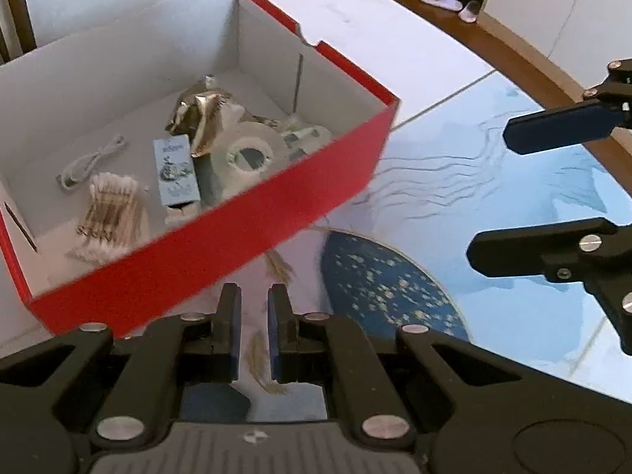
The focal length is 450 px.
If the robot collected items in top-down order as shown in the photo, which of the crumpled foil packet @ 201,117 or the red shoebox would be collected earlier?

the crumpled foil packet

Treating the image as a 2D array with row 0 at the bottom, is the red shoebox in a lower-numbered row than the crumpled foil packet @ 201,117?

yes

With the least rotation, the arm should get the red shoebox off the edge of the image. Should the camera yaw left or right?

right

